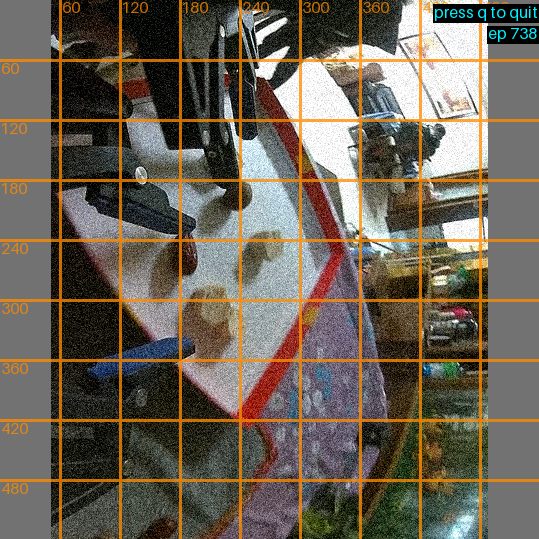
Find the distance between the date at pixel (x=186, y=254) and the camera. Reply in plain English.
About 15.7 cm.
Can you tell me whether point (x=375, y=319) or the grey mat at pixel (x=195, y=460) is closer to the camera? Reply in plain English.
Going with the grey mat at pixel (x=195, y=460).
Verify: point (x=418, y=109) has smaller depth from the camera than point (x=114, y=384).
No.
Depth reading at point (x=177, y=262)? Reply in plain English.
Approximately 15.9 cm.
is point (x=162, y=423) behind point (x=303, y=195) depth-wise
No.
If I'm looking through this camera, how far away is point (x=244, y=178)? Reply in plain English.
It's about 22.8 cm away.
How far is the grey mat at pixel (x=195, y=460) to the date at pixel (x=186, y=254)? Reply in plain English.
Close to 17.1 cm.
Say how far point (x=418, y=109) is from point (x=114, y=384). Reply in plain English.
That's roughly 499.8 cm.
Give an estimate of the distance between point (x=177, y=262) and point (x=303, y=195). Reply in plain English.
Approximately 20.8 cm.
